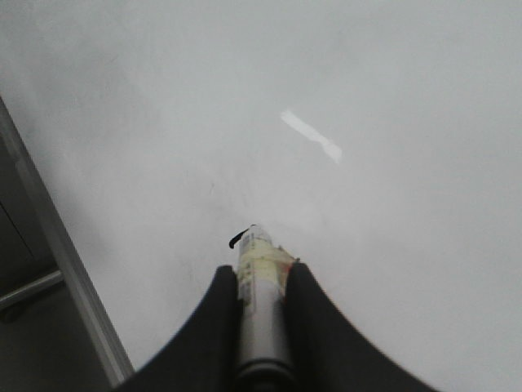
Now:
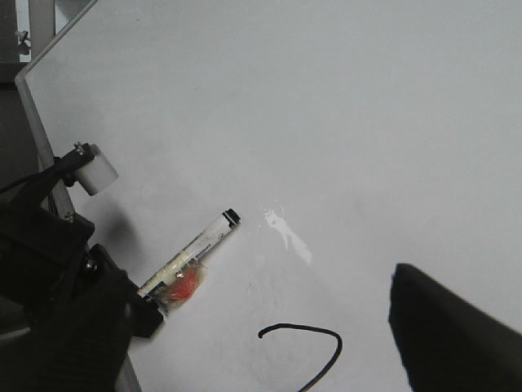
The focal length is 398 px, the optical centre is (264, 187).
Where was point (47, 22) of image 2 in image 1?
out of view
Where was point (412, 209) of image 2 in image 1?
[414, 25]
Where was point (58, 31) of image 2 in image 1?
out of view
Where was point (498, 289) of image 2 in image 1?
out of view
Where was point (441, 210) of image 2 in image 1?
[459, 13]
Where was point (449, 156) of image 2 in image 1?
out of view
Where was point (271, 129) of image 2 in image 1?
out of view
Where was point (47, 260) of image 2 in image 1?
moved
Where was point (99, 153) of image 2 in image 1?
moved
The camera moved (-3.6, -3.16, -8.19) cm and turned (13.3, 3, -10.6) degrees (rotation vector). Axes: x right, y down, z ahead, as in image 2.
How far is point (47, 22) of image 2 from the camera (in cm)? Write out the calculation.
Match in image 1: out of view, so can't triangulate
Depth ~ 69.9 cm
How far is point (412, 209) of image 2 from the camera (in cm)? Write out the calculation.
Match in image 1: (414, 25)
Lens distortion: small
Corrected for the turn = (414, 25) rotated by (-13.3, -3, 10.6) degrees = (400, 152)
Disparity in y = 152 - 209 = -57 px
Pixels from centre = 152 - 187 = -35 px
Depth = (focal length * move down - pixels from centre * move ahead) / disparity = (398 * (-3.16) - (-35) * (-8.19)) / (-57) = (-1257.68 - 286.65) / (-57) = -1544.33 / (-57) = 27.1 cm
